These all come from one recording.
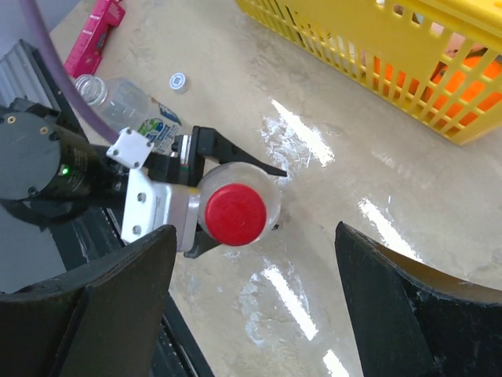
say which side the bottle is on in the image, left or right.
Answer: left
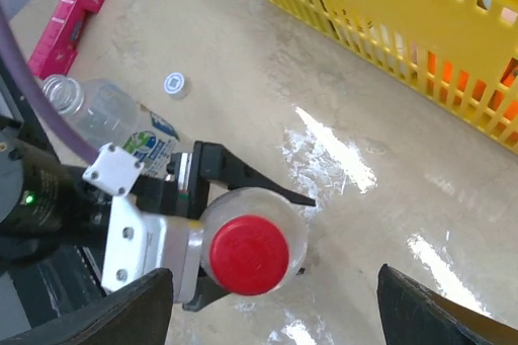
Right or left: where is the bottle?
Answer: left
